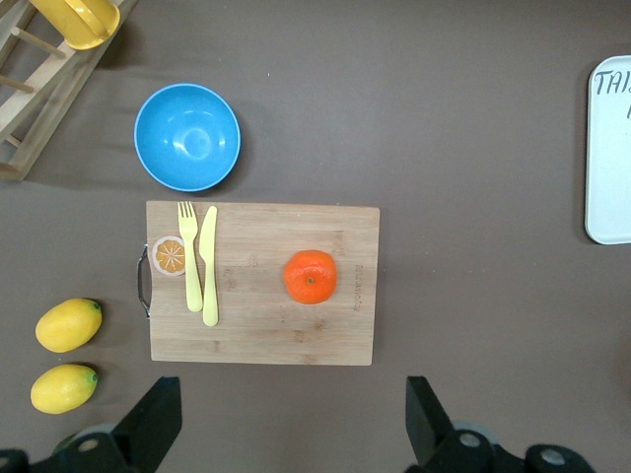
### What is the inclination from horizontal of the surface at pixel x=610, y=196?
3°

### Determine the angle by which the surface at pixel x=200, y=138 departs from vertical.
85°

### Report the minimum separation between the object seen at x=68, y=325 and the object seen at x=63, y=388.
0.030 m

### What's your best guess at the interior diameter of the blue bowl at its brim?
0.122 m

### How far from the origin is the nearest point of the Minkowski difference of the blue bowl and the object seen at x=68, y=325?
0.196 m

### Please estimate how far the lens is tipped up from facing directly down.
7°

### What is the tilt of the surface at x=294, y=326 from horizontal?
1°

